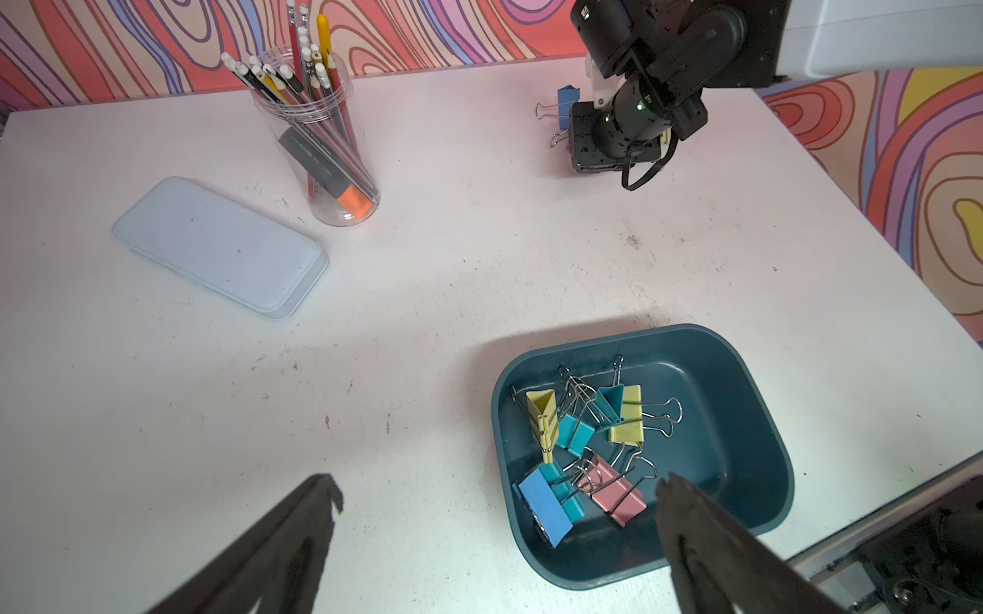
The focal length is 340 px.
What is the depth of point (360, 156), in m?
0.379
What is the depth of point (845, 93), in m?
0.564
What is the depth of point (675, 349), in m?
0.357
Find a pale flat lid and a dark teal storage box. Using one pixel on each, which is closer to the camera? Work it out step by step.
Pale flat lid: pixel (218, 247), depth ≈ 35.4 cm
Dark teal storage box: pixel (766, 424), depth ≈ 30.3 cm
Compare the depths: 30.3 < 35.4
Closer to the camera: dark teal storage box
